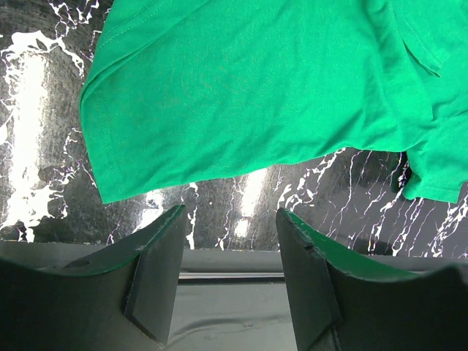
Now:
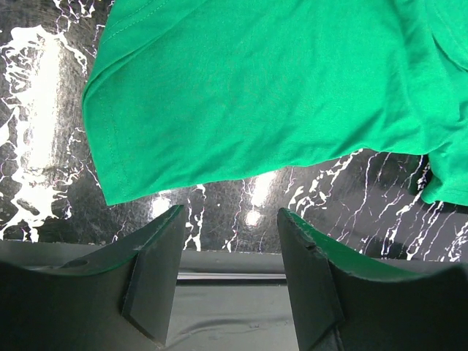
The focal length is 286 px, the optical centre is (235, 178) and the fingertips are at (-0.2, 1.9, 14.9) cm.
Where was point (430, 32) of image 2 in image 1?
[401, 39]
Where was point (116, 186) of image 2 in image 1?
[111, 184]
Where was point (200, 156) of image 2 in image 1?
[192, 155]
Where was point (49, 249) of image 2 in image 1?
[44, 249]
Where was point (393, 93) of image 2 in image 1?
[370, 94]
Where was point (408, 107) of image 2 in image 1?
[385, 107]
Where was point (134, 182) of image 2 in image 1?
[129, 180]
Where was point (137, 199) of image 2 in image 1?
[132, 197]
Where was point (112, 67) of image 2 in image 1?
[109, 70]
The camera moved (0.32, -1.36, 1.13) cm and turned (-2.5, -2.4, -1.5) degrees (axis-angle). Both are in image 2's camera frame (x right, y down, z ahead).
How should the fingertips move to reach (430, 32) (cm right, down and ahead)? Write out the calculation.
Same point in image 1: (401, 39)
Lens distortion: small
Corrected for the turn = (401, 39) rotated by (2.5, 2.4, 1.5) degrees = (425, 24)
Parallax in y = 24 − 32 = -8 px, too small to triangulate
Depth by eye ≈ 25.8 cm
Right of the camera ≈ 17.9 cm
Down from the camera ≈ -13.3 cm
From the fingertips = (right, down, depth) − fingertips = (17.9, -13.3, 25.8) − (-0.2, 1.9, 14.9) = (18.1, -15.2, 10.9) cm
Is that point where the fingertips would close? no
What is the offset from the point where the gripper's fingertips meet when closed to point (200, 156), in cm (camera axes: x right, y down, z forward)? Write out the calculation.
Same point in image 1: (192, 155)
Lens distortion: small
Corrected for the turn = (192, 155) rotated by (2.5, 2.4, 1.5) degrees = (205, 142)
Parallax in y = 142 − 156 = -14 px
Pixels from centre = 142 − 178 = -36 px
Depth = (focal length × move down − pixels from centre × move ahead) ÷ parallax = (286 × (-1.36) − (-36) × 1.13) ÷ (-14) = (-388.96 − (-40.68)) ÷ (-14) = -348.28 ÷ (-14) = 24.9 cm
Right of the camera = (x − centre x) × depth ÷ focal length = (200 − 235) × 24.9 ÷ 286 = -3.0 cm
Down from the camera = (y − centre y) × depth ÷ focal length = (156 − 178) × 24.9 ÷ 286 = -1.9 cm
From the fingertips = (right, down, depth) − fingertips = (-3.0, -1.9, 24.9) − (-0.2, 1.9, 14.9) = (-2.8, -3.8, 10.0) cm
Is that point where the fingertips would close? no
